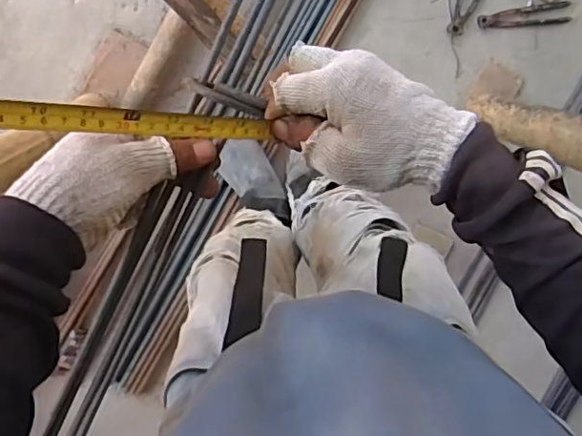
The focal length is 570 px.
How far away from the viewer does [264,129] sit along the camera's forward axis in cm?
39.0

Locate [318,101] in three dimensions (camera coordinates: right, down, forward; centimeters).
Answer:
(1.8, -7.5, 35.3)

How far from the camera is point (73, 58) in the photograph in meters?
1.277

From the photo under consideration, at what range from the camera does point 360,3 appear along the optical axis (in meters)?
1.232

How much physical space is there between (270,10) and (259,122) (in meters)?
0.903

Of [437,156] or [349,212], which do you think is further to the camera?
[349,212]

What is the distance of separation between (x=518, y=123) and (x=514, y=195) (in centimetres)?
79.0

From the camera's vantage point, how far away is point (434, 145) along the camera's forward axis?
34.8cm

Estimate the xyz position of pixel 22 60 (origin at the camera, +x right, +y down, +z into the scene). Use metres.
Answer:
(-0.591, -0.357, 1.276)

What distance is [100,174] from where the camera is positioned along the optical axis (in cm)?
37.3

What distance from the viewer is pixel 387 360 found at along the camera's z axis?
0.348 meters

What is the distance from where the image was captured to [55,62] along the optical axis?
1.279 meters

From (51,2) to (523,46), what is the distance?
108.4 cm

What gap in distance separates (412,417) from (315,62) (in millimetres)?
219

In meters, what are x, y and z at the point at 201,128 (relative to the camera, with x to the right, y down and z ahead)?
(-0.054, -0.058, 0.356)

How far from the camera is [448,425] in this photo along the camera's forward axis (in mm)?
296

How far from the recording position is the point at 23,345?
358mm

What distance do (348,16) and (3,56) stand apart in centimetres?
77.2

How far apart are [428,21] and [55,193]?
109.4cm

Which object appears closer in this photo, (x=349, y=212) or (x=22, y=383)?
(x=22, y=383)
